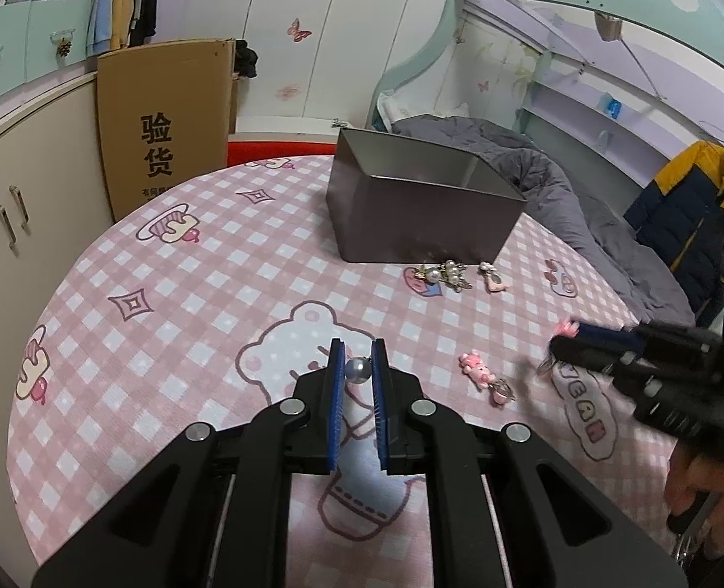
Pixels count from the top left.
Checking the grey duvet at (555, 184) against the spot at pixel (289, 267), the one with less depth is the spot at pixel (289, 267).
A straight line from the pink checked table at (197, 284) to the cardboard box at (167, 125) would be 0.872 meters long.
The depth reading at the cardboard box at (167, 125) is 0.689 meters.
